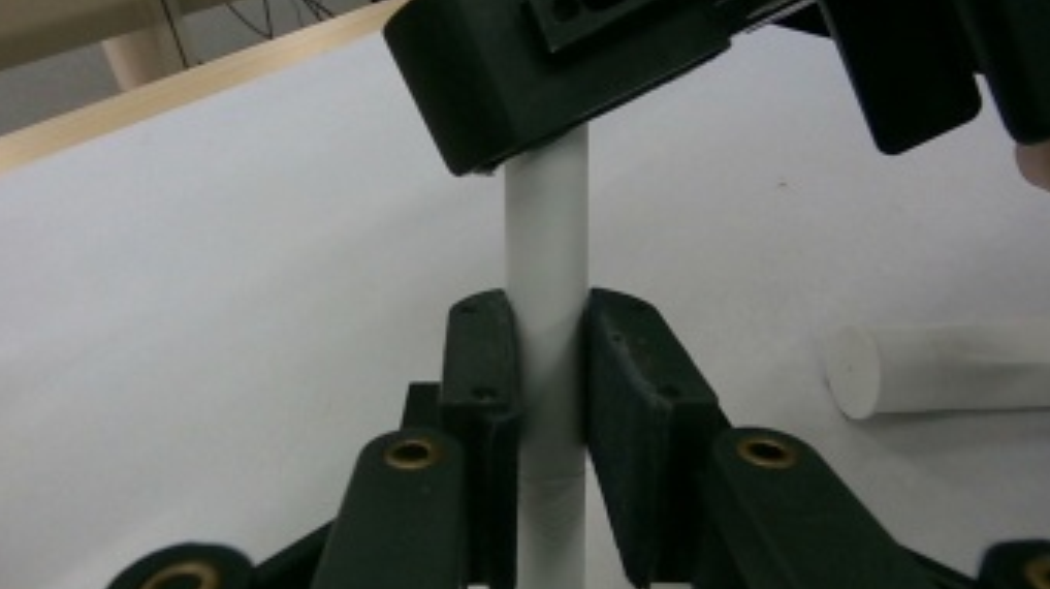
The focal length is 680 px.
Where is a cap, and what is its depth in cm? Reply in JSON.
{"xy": [992, 364], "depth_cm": 17.8}
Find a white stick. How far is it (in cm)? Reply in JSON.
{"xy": [549, 395], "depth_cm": 9.5}
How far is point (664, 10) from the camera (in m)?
0.088
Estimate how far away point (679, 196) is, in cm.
28.3
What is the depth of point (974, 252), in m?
0.245
